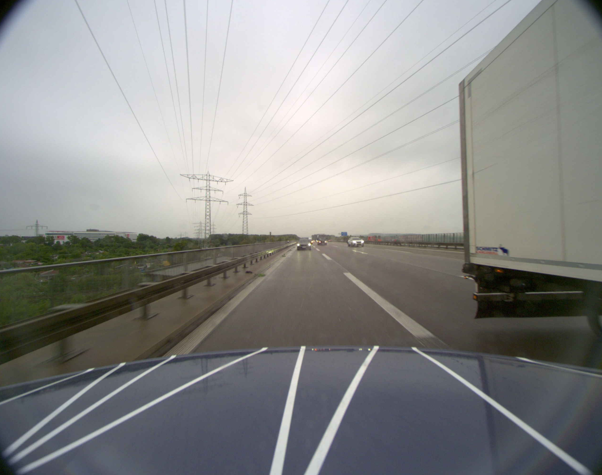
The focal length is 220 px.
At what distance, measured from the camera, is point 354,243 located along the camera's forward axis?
120 feet

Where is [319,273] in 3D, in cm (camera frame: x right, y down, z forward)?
(88, 180, 1067)

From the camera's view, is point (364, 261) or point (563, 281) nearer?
point (563, 281)

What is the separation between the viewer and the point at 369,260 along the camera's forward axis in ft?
51.7

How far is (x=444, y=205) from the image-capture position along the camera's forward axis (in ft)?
12.5

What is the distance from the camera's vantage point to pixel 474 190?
311 centimetres

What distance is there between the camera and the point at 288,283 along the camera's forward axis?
801cm

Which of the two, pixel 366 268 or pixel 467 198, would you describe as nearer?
pixel 467 198

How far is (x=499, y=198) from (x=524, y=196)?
0.31 meters

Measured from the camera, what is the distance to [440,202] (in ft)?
12.8

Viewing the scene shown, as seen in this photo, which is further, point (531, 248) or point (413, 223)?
point (413, 223)

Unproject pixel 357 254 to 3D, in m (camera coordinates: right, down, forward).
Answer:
(5.66, 1.70, 21.77)

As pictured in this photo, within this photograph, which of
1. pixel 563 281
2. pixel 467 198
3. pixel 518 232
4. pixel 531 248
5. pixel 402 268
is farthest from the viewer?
pixel 402 268

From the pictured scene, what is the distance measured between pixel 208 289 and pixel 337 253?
18139 millimetres

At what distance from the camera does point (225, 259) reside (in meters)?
10.5

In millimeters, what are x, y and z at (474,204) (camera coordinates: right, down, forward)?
(2523, -475, 3117)

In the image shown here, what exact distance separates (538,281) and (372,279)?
6.69 metres

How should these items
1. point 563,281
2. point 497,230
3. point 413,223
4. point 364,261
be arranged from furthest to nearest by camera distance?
point 364,261 → point 413,223 → point 497,230 → point 563,281

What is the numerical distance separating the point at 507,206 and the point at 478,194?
1.56 ft

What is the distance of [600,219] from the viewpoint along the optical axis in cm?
180

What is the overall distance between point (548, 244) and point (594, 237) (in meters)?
0.37

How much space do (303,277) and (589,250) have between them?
7825 mm

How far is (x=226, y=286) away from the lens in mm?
7280
